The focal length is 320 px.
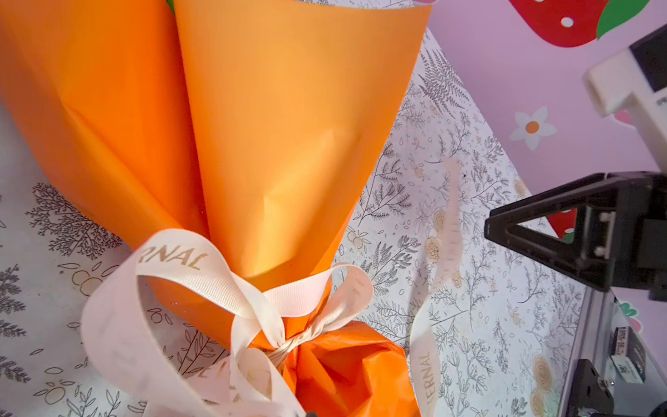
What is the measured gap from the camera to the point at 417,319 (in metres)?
0.296

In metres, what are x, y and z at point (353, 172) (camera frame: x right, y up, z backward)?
(0.009, 0.015, -0.155)

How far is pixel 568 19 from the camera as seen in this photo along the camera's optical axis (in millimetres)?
498

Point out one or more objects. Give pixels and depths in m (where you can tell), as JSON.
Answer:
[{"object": "cream ribbon", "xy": [177, 266]}, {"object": "orange wrapping paper", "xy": [278, 122], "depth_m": 0.154}]

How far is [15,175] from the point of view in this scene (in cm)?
16.0

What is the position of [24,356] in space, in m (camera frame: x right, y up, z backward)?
(-0.152, -0.067, -0.132)

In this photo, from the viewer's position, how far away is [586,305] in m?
0.514

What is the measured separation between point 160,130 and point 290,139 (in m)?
0.072

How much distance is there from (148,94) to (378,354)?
0.589 ft

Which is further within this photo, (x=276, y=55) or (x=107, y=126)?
(x=276, y=55)

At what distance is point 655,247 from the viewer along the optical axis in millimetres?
197

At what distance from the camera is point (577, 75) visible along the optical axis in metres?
0.515

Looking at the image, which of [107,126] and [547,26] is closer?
[107,126]

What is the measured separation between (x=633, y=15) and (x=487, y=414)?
48.9 centimetres

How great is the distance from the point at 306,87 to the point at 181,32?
2.94 inches

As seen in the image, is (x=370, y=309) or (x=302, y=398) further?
(x=370, y=309)

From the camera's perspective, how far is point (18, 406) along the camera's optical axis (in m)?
0.124

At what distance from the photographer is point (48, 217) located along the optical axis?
16.1 cm
